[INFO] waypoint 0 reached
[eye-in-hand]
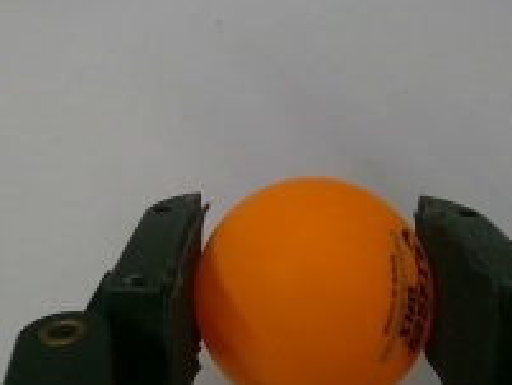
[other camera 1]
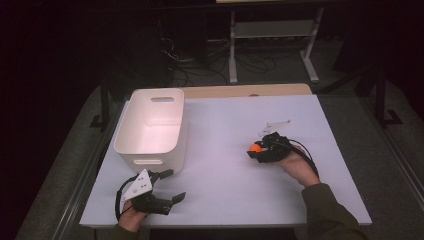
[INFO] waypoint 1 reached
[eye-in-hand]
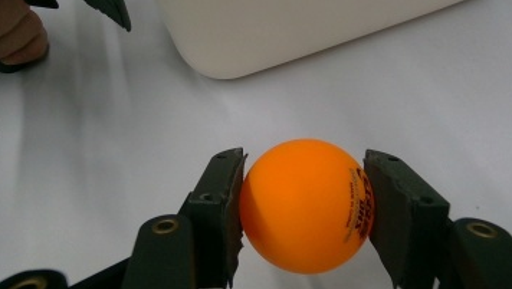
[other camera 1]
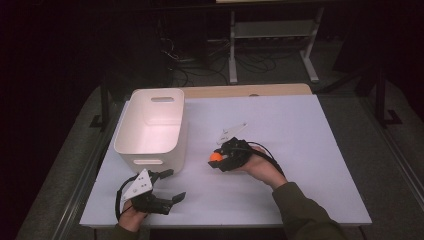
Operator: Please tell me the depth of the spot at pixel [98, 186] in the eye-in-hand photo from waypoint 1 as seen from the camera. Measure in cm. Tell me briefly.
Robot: About 18.8 cm.
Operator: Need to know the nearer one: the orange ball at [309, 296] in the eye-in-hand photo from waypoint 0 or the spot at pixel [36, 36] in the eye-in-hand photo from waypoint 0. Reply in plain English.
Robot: the orange ball at [309, 296] in the eye-in-hand photo from waypoint 0
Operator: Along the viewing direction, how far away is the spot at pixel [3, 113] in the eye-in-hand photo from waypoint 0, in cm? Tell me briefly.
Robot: 18.1 cm from the camera.
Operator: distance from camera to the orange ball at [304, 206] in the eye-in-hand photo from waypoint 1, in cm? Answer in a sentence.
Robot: I'd estimate 6.8 cm.
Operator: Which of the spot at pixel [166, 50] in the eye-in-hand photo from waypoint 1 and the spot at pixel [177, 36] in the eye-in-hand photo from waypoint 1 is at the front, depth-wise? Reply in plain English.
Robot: Closer: the spot at pixel [177, 36] in the eye-in-hand photo from waypoint 1
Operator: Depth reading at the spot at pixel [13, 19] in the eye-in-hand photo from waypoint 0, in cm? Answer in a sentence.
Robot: The spot at pixel [13, 19] in the eye-in-hand photo from waypoint 0 sits about 20.1 cm away.
